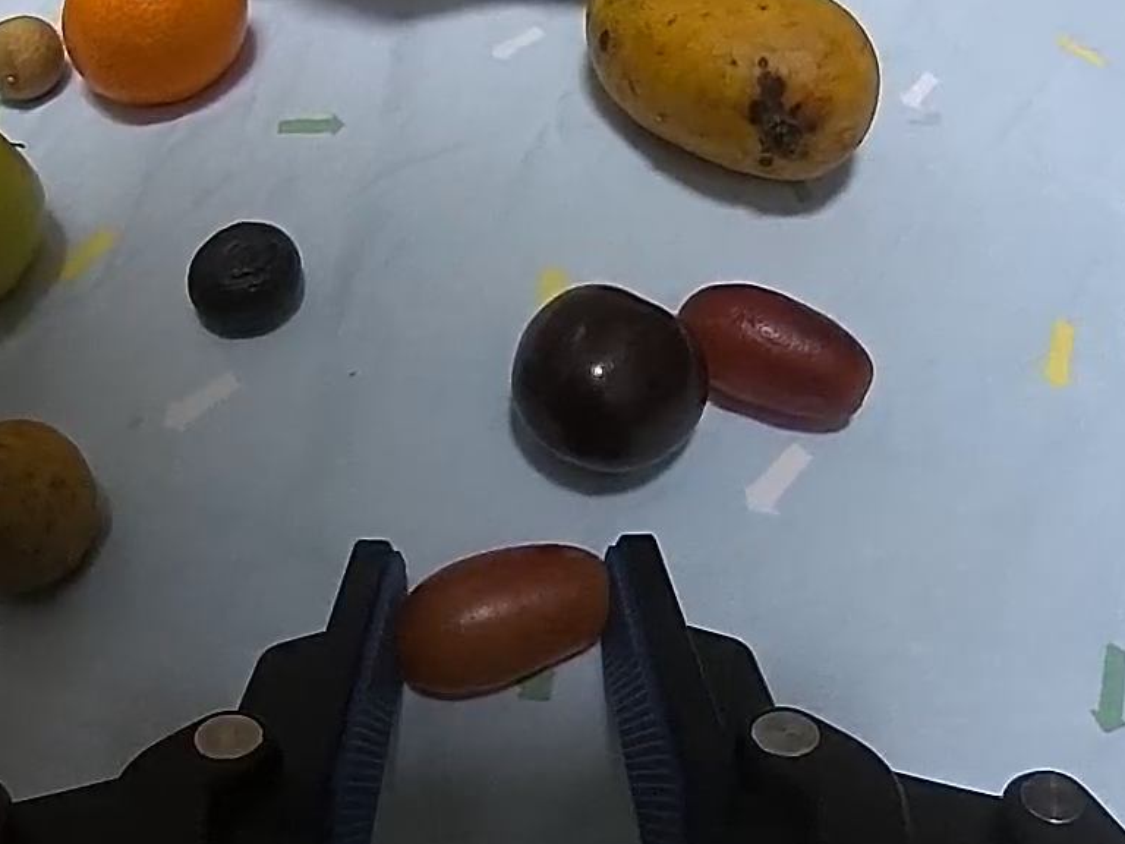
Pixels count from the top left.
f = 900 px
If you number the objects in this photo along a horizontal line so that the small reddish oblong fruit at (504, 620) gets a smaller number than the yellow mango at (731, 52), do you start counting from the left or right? left
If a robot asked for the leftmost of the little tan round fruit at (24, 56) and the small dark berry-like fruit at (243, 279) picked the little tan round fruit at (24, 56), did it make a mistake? no
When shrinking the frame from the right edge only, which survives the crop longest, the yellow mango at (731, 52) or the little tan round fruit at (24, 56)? the little tan round fruit
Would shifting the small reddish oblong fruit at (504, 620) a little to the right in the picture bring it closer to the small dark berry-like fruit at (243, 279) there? no
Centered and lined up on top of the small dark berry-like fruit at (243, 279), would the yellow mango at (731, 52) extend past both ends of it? yes
